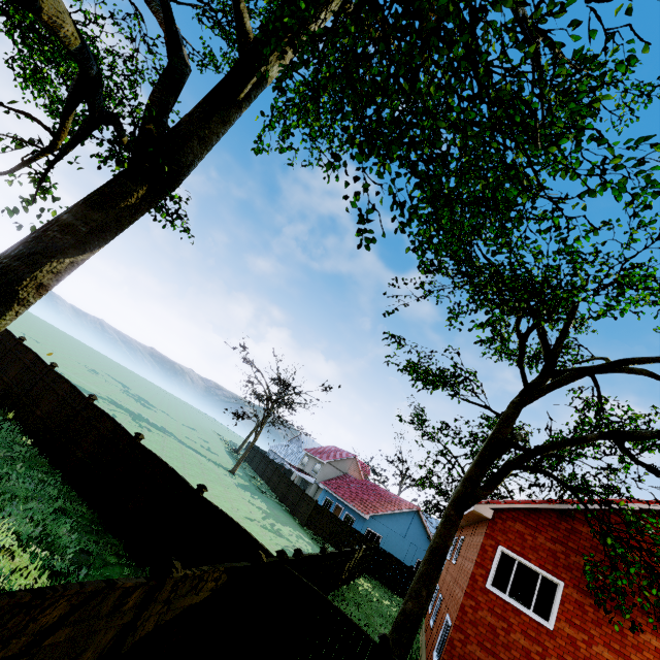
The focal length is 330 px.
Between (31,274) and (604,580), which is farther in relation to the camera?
(604,580)

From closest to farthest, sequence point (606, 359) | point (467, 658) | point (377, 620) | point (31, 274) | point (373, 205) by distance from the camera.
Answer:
1. point (373, 205)
2. point (31, 274)
3. point (467, 658)
4. point (606, 359)
5. point (377, 620)

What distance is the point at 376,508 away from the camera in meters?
32.5

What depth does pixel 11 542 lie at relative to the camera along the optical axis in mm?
7320

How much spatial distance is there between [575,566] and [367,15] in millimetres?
15516

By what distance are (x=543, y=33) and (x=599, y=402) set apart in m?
12.8

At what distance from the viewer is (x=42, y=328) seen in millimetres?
59750

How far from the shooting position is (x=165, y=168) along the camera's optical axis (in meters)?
5.76

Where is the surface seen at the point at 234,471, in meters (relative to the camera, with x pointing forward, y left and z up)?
(35.28, 10.20, -15.16)

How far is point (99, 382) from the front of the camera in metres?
40.1

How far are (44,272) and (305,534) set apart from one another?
28.9 m

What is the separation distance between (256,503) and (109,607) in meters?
25.9

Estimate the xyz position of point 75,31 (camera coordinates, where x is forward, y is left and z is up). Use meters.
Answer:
(2.20, 1.69, 1.99)

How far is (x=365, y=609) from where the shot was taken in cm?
1667

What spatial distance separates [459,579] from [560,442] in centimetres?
874

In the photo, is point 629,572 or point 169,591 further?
point 629,572

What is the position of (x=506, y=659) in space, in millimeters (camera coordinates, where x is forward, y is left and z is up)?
(10195, -5464, -10179)

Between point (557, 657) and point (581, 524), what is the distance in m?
3.94

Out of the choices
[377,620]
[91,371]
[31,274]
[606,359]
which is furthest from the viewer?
[91,371]

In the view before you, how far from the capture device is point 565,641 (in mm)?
10102

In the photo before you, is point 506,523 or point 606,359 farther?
point 606,359

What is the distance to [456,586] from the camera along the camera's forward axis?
535 inches

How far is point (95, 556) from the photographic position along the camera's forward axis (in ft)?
28.3
